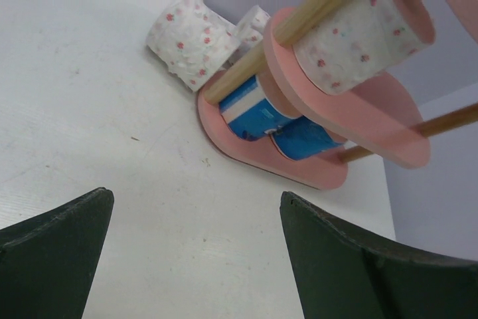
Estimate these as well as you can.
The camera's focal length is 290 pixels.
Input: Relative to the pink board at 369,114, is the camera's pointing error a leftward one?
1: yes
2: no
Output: 1
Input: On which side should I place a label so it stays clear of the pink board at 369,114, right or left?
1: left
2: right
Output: 1
